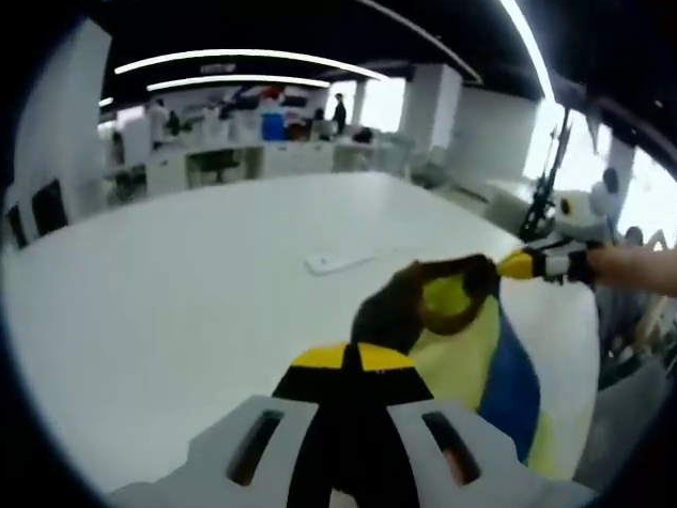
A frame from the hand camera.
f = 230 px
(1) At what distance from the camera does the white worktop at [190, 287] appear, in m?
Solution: 0.324 metres
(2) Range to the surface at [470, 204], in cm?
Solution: 365.8 centimetres
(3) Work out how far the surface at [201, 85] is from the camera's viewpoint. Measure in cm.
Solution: 490.2 centimetres
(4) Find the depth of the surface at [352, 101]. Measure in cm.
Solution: 628.8 centimetres
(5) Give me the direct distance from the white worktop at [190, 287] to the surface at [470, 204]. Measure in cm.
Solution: 439.1 centimetres
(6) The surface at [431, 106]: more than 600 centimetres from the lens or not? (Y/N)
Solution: N
